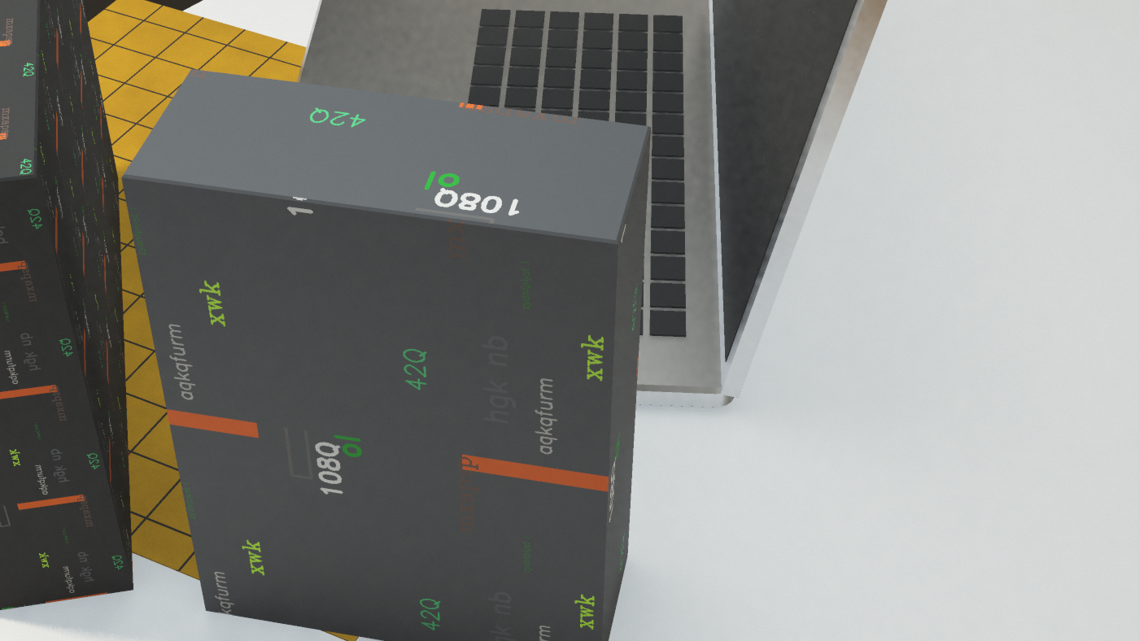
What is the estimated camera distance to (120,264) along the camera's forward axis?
815 mm

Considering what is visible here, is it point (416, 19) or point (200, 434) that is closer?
point (200, 434)

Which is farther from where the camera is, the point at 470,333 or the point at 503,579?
the point at 503,579

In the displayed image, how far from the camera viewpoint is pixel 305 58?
0.94 metres

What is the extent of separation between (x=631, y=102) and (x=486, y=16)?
11.2 cm

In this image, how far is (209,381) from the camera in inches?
23.06

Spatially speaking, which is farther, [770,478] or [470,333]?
[770,478]

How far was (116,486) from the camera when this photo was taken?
0.67 metres

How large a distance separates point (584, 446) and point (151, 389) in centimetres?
26.7

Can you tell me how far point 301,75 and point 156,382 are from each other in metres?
0.23

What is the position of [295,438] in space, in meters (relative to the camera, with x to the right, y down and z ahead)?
(-0.093, 0.040, 0.596)

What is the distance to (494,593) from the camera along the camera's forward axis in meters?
0.63

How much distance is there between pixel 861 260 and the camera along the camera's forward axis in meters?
0.83

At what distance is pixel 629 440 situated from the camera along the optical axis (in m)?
0.63

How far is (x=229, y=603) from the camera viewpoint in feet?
2.18

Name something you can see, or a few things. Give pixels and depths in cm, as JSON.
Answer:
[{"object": "box", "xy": [396, 355], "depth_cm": 56.0}]

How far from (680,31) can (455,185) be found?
45.2 centimetres

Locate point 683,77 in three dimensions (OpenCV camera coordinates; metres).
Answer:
(0.060, -0.128, 0.926)
